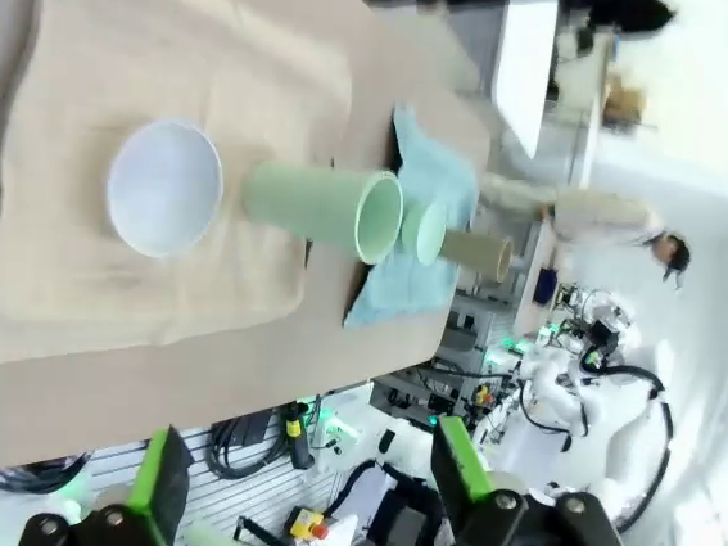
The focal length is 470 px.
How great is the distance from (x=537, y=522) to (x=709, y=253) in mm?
4850

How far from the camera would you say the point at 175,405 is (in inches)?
19.59

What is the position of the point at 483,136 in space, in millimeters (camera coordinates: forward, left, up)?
(1108, -299, 340)

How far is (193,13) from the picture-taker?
0.37m

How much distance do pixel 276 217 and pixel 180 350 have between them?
0.18m

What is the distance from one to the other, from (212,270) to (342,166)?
0.862 ft

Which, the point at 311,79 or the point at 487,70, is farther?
the point at 487,70

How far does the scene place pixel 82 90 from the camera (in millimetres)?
314

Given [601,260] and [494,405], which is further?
[601,260]

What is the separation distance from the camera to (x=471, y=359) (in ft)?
8.10

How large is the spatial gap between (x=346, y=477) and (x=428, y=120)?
101.2 centimetres

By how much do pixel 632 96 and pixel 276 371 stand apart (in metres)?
3.91

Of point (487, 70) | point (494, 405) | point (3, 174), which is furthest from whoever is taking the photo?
point (494, 405)

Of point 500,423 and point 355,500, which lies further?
point 500,423

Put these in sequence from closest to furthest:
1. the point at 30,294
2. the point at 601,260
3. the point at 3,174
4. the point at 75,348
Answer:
1. the point at 3,174
2. the point at 30,294
3. the point at 75,348
4. the point at 601,260

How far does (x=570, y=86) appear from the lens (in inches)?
135.44

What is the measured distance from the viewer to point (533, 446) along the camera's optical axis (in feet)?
8.00

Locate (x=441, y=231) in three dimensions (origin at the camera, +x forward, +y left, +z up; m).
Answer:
(0.871, -0.146, 0.078)

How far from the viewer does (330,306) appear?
2.376 feet

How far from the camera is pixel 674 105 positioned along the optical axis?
334.2cm

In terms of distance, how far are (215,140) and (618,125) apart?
3947 mm

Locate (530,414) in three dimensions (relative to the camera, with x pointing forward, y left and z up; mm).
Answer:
(2491, -969, -804)

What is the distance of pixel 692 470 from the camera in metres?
2.85
